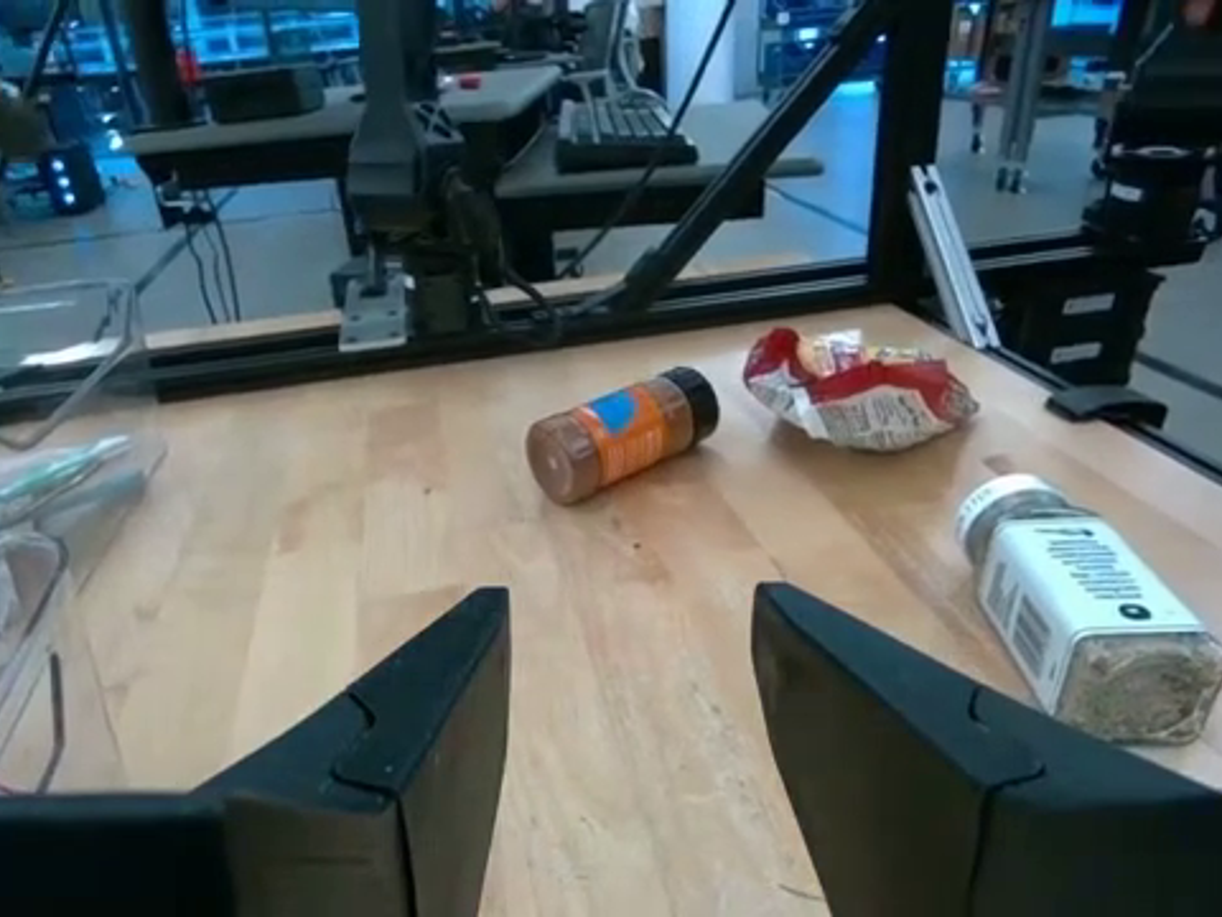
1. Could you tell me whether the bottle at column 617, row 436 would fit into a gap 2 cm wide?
no
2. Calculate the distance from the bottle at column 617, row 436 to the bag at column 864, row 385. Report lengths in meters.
0.121 m
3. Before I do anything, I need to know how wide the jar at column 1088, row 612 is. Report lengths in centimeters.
5.6 cm
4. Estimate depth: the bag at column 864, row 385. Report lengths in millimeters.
394 mm
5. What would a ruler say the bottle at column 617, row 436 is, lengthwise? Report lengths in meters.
0.109 m
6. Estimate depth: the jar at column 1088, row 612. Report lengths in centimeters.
26.7 cm
